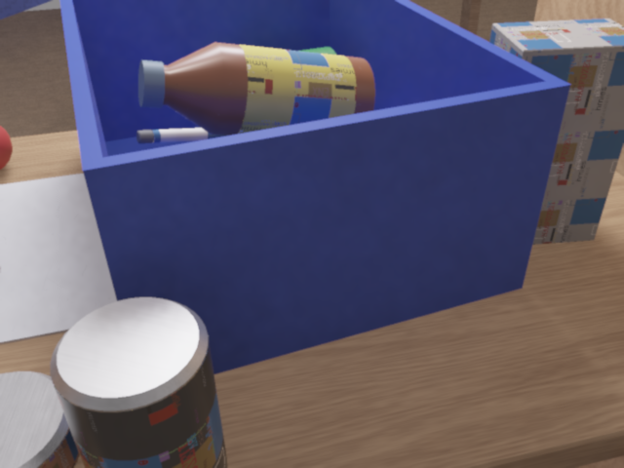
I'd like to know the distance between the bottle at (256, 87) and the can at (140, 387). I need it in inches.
They're about 8.4 in apart.

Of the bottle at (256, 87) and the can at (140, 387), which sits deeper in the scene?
Farther: the bottle

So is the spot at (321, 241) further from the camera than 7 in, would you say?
yes

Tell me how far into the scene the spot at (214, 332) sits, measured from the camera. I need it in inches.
Roughly 15.8 in.

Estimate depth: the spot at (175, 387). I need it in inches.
10.8 in or so.

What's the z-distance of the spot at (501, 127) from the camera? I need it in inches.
The camera is 15.4 in from the spot at (501, 127).

